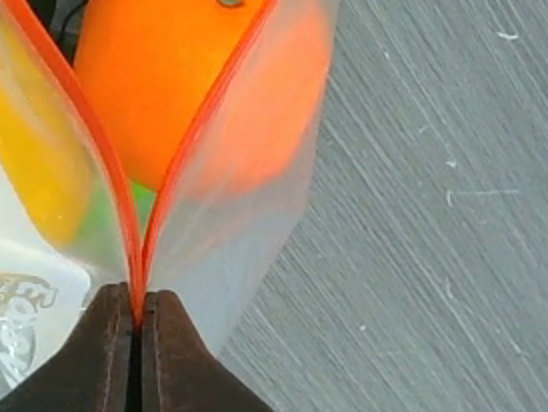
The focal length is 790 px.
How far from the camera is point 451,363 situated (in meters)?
0.448

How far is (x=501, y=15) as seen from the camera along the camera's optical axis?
42.7 centimetres

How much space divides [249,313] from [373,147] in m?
0.104

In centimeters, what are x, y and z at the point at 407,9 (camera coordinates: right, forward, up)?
(6.4, 40.4, 9.8)

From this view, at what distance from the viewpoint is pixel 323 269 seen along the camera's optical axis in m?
0.406

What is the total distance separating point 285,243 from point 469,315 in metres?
0.123

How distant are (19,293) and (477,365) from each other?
1.148 ft

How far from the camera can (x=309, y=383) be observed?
41.2 centimetres

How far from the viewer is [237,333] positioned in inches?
15.40

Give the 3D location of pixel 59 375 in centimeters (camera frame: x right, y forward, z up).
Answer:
(-2.7, 9.5, -2.1)

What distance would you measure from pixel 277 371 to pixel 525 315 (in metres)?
0.151

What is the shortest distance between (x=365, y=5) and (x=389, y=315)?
15.9 cm

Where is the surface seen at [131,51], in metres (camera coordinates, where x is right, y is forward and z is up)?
(-0.037, 0.198, 0.040)

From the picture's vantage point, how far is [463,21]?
1.373ft

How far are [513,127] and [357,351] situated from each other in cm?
14.5

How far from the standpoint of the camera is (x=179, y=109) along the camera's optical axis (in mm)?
198

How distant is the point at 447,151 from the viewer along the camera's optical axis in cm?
42.6

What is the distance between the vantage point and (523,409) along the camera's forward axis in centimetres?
47.4
